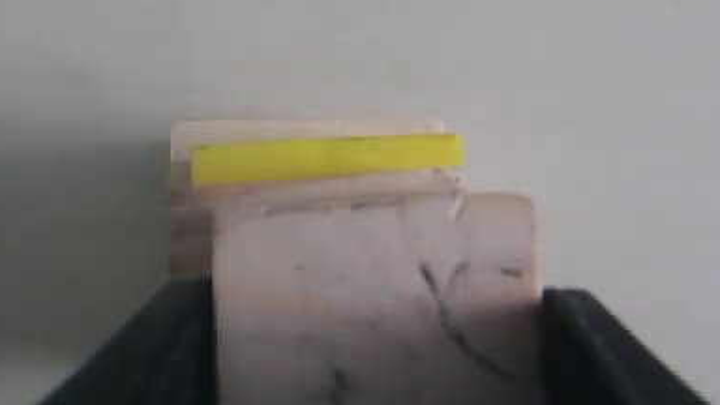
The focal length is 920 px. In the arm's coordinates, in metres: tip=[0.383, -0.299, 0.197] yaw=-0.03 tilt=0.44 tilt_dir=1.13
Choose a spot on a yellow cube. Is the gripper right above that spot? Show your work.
Yellow cube: at (325, 162)
Where the gripper would land: (390, 354)
Gap right in the picture ≈ 0.001 m
Gap up in the picture ≈ 0.024 m
Picture right, in the arm's axes = (cos(yaw), sin(yaw)) = (cos(-0.03), sin(-0.03)) = (1.000, -0.030)
Picture up, in the arm's axes = (-sin(yaw), cos(yaw)) = (0.030, 1.000)
Move = gap right * picture right + gap up * picture up = 0.001 * (1.000, -0.030) + 0.024 * (0.030, 1.000) = (0.002, 0.024) m
Target = tip + move = (0.383, -0.299) + (0.002, 0.024) = (0.385, -0.275) m
Length of the move = sqrt(0.002^2 + 0.024^2) = 0.024 m
Lined up (within 0.02 m)? 0.024 >= 0.02, so no
